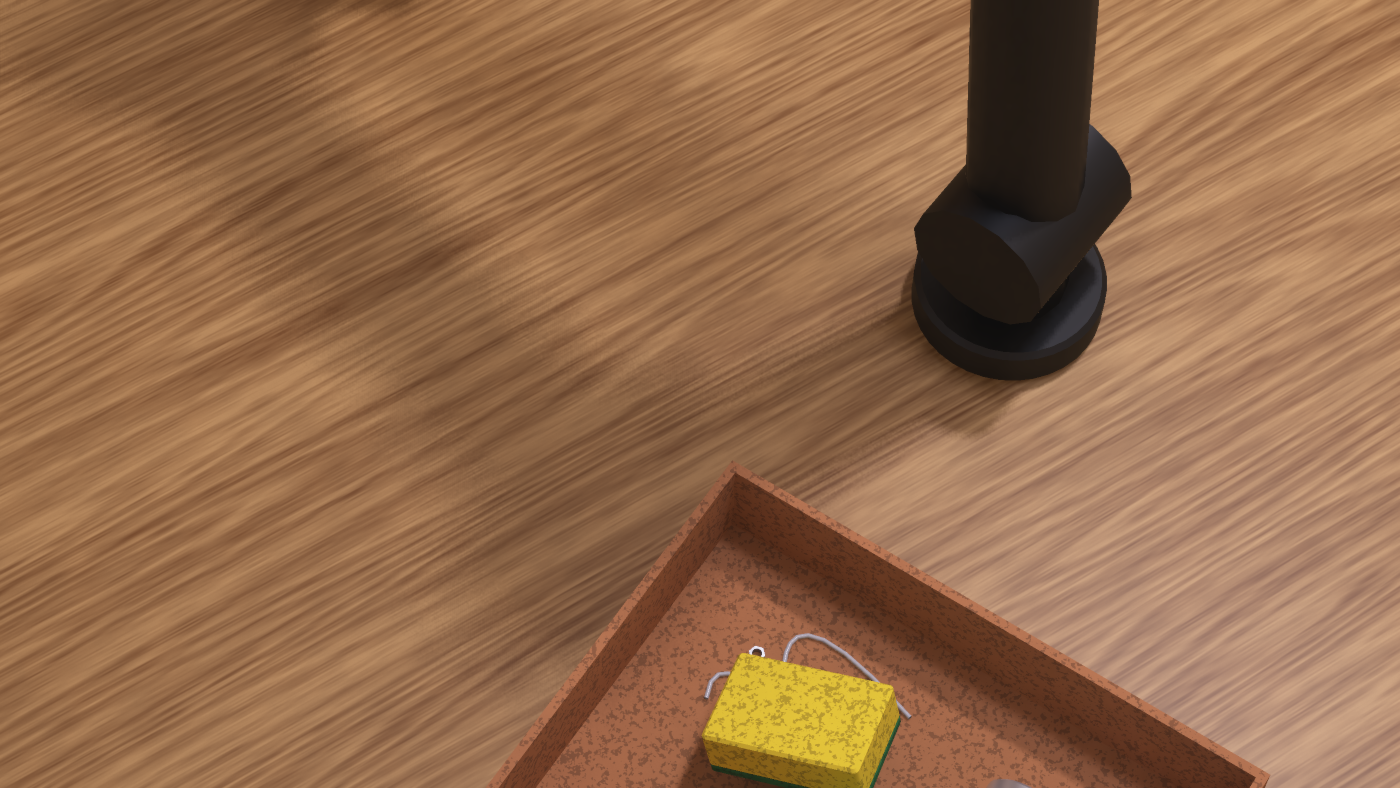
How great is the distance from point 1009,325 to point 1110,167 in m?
0.138

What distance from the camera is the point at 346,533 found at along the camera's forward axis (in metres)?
2.166

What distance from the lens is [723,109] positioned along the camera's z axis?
2.347m

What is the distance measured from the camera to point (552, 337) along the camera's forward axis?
2.247 meters

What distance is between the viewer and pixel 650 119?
234.1cm

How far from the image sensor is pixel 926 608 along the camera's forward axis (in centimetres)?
209.8

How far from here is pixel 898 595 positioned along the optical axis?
6.913 ft

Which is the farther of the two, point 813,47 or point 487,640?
point 813,47

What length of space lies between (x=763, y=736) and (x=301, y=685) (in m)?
0.315

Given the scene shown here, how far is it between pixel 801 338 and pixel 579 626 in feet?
0.886

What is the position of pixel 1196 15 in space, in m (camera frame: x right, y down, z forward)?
(0.369, -0.281, 2.398)

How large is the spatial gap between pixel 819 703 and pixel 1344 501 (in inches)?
16.45

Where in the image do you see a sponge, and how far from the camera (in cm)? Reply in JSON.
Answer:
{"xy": [800, 726], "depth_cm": 201.6}

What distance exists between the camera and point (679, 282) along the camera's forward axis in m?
2.271

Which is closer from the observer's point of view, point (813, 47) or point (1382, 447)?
point (1382, 447)

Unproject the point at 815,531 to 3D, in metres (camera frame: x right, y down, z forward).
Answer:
(0.075, 0.090, 2.107)

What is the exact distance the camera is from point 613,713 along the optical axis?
210.0 centimetres
